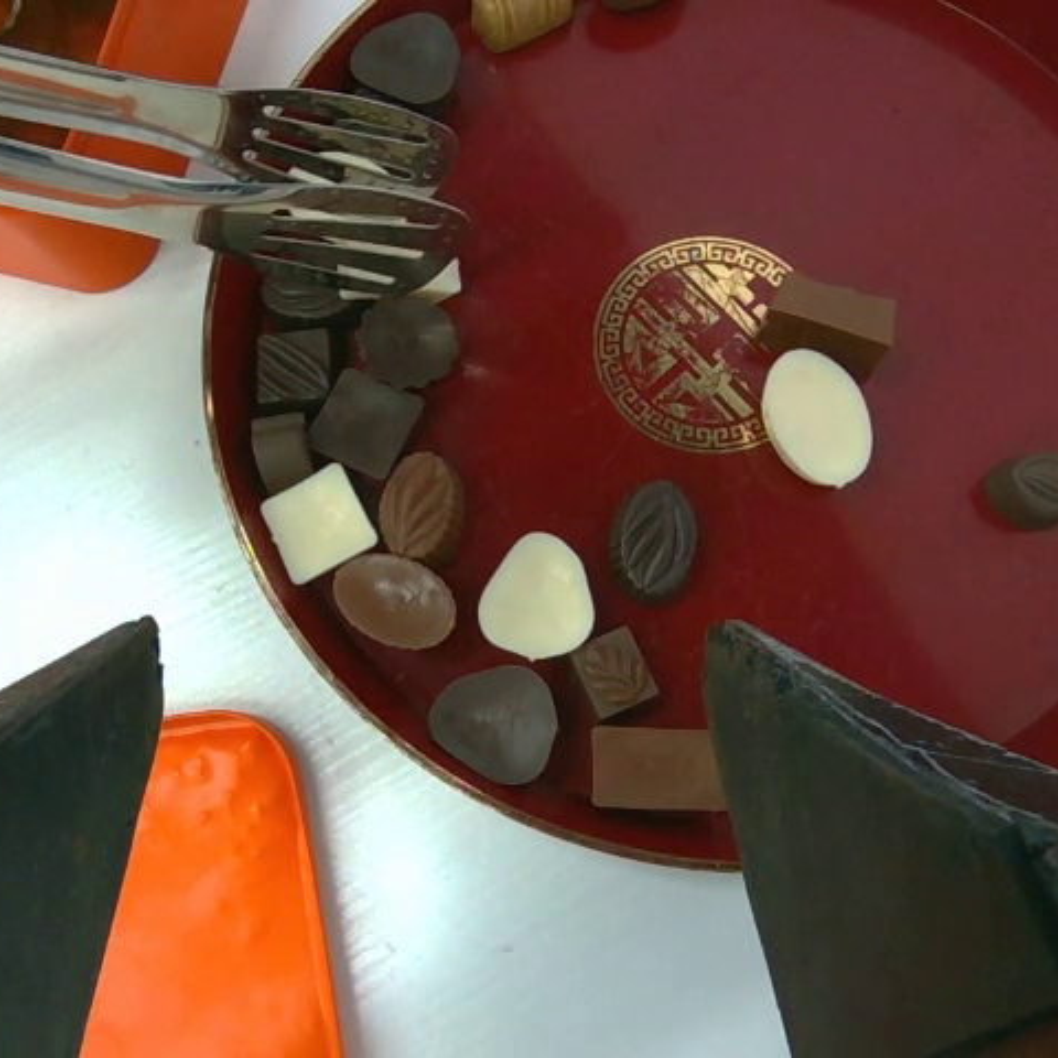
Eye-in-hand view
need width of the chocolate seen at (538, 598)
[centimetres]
It's about 3.0 cm across.
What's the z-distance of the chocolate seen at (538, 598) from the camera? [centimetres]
Estimated at 26.3 cm.
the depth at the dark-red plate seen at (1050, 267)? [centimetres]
Somewhere near 28.5 cm.
